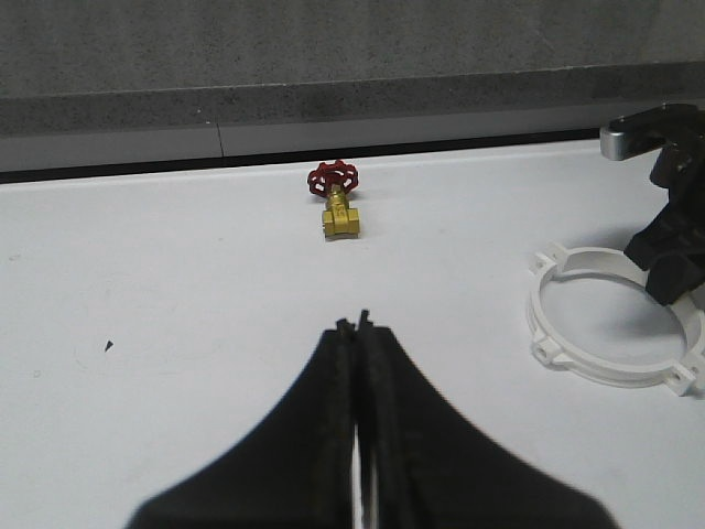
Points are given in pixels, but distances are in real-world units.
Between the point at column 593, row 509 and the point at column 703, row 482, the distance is thirty-seven centimetres.
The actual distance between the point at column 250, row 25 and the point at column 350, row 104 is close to sixteen centimetres.
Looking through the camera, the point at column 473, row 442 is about eight centimetres away.
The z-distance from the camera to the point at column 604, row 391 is forty centimetres.
